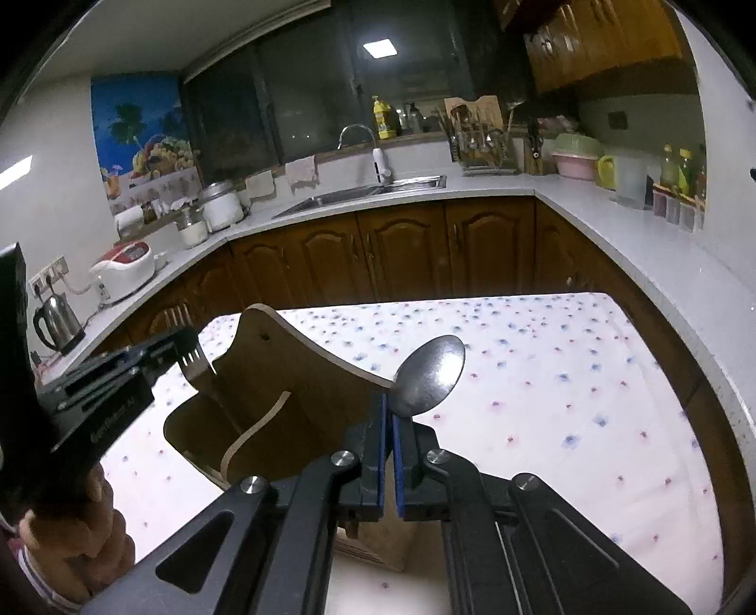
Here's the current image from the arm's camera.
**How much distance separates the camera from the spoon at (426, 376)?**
The depth at the spoon at (426, 376) is 11.2 centimeters.

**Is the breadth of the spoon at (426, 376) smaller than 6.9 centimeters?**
Yes

